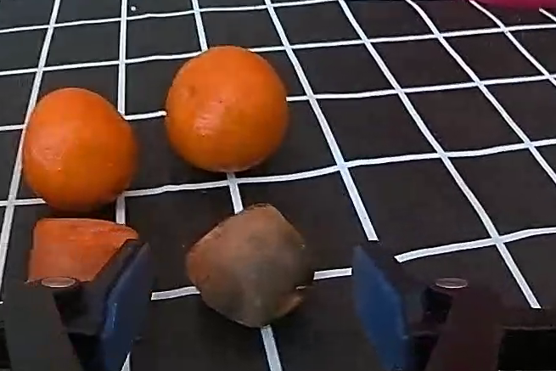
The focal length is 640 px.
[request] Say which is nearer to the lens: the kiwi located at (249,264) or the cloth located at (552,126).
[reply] The kiwi, it seems.
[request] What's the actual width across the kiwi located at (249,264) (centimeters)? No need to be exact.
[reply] About 3 cm, judging by the image.
